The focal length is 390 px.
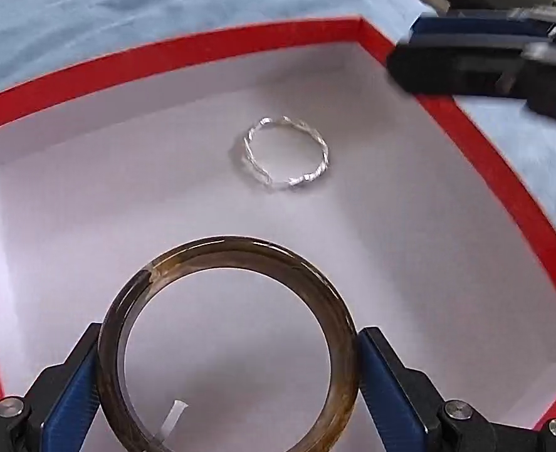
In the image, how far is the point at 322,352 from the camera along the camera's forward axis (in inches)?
5.13

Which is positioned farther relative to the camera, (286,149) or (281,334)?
(286,149)

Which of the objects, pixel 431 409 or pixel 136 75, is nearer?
pixel 431 409

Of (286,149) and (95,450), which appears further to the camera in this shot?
(286,149)

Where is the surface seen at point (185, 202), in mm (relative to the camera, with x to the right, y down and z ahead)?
(-37, -9, 152)

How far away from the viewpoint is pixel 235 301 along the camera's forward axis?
0.442 feet

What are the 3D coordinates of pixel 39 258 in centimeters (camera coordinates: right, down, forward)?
(-8.9, 1.2, 12.4)

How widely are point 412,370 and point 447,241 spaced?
3.78 inches

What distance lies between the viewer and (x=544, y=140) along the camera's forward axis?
0.781ft

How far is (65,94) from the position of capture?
13.8cm

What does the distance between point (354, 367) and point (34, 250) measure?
12.0 cm

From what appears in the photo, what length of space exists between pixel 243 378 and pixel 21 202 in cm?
11.3

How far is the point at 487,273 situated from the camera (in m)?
0.16

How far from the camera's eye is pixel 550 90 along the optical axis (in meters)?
0.08

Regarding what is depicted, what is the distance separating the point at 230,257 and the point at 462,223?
0.397ft

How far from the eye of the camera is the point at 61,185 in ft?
0.47

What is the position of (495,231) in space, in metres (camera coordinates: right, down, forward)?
(0.103, 0.002, 0.161)

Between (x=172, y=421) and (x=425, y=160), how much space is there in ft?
0.54

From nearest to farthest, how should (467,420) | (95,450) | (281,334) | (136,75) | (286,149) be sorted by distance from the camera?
(467,420), (95,450), (281,334), (136,75), (286,149)

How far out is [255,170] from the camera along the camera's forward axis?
16.7cm

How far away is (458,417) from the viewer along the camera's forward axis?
0.233 ft

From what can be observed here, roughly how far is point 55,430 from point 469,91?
134 mm

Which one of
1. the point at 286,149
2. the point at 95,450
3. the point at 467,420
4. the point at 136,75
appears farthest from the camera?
the point at 286,149
